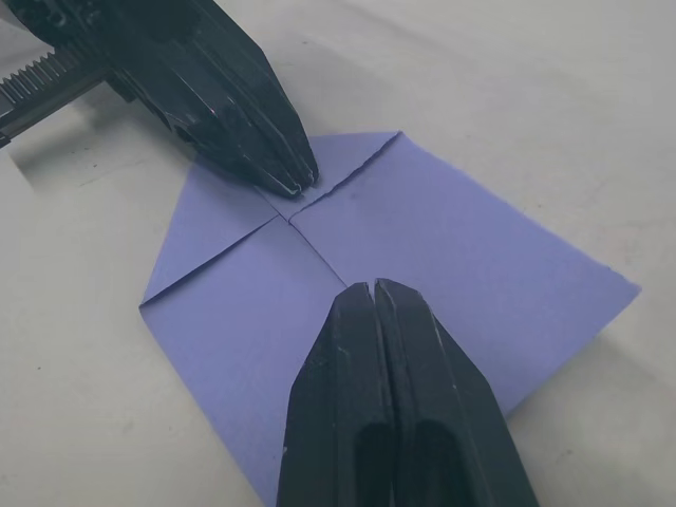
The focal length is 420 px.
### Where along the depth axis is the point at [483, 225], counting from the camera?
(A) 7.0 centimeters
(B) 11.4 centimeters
B

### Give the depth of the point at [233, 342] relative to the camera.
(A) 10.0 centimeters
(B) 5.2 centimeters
A

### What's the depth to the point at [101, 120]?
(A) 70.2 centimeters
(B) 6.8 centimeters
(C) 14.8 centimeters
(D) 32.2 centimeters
C

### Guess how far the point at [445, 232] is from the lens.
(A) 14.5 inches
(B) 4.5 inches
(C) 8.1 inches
B

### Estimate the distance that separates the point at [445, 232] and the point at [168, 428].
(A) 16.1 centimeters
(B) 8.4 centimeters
B

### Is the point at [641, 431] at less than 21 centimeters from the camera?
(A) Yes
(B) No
A

